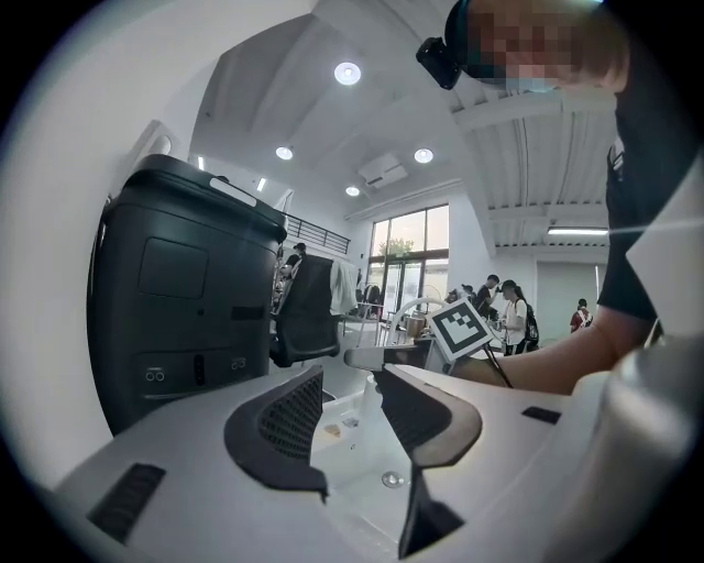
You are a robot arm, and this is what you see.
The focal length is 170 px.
**Range to pixel (x=372, y=150)?**
Maybe 4.15 meters.

**Quick one: pixel (x=413, y=189) or pixel (x=249, y=240), which is farther out from the camera?**
Pixel (x=413, y=189) sits farther back.

**How far is pixel (x=413, y=189) away from pixel (x=251, y=306)?**
Close to 6.18 meters.

**How far away does pixel (x=237, y=272) sit from the point where this was shot?**
Depth: 0.41 meters.

